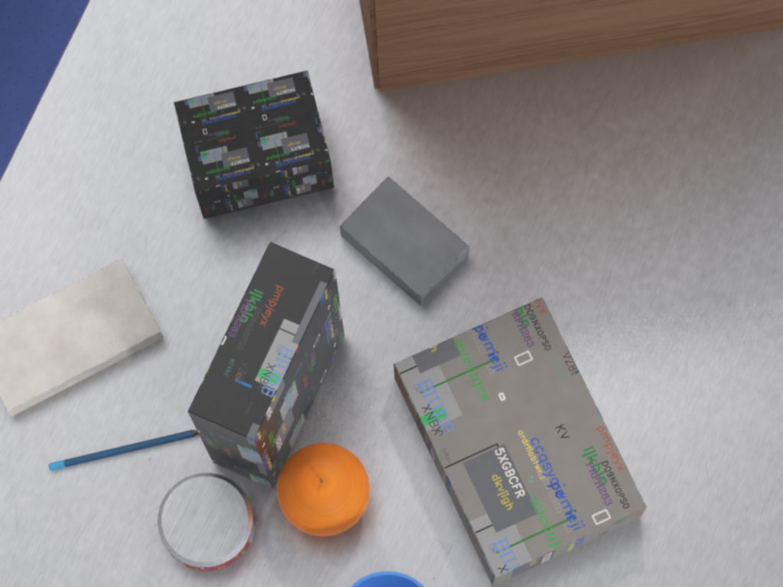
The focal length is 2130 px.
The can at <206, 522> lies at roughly 1.9 meters from the camera.
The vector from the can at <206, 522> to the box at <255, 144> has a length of 0.3 meters.
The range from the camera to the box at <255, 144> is 1.9 meters.
